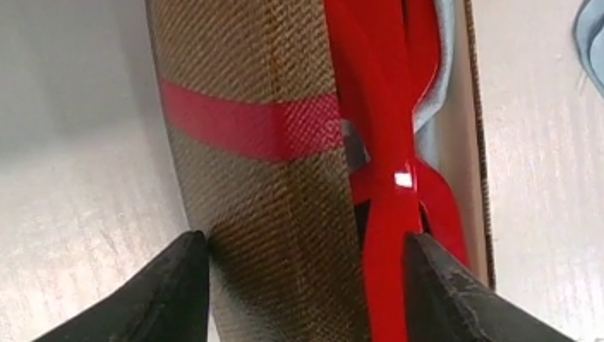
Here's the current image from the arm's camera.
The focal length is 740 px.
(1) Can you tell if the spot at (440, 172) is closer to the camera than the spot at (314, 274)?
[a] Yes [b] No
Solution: b
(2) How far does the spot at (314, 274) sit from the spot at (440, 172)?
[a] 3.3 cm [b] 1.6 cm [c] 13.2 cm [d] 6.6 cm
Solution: d
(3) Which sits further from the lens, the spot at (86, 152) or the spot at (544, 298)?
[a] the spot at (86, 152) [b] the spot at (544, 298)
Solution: b
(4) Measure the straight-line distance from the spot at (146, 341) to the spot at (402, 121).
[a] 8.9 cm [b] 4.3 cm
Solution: a
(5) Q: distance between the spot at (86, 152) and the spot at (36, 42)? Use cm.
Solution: 2.9 cm
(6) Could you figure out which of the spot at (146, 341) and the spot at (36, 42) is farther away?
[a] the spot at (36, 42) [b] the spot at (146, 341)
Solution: a
